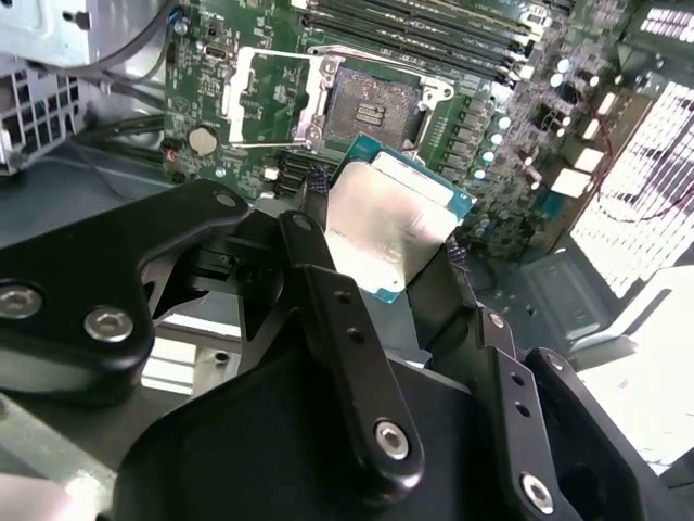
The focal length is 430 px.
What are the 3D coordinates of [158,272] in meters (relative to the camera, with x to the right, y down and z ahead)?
(-0.037, 0.003, 0.084)

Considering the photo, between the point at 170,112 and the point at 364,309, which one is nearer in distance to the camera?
the point at 364,309

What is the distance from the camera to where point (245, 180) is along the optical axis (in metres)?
0.337

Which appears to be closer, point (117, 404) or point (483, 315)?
point (117, 404)

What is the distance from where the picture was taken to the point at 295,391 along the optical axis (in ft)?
0.230

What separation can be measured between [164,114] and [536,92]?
26.3 centimetres

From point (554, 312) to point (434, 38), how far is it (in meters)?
0.193

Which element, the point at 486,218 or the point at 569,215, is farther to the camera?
the point at 486,218

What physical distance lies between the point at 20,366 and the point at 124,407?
1.5 centimetres

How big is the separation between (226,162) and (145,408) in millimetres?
288

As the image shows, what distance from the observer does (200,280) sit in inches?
4.04

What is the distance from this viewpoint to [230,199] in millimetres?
105

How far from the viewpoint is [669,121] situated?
247 millimetres

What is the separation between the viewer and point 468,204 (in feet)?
0.480

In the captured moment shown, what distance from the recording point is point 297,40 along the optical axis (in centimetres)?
27.9

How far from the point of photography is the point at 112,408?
2.42 inches

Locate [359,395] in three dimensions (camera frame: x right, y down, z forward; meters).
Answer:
(0.002, 0.021, 0.065)

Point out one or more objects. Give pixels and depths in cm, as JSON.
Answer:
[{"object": "motherboard", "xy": [207, 76], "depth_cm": 29.3}, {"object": "cpu cover", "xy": [272, 98], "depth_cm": 30.1}]
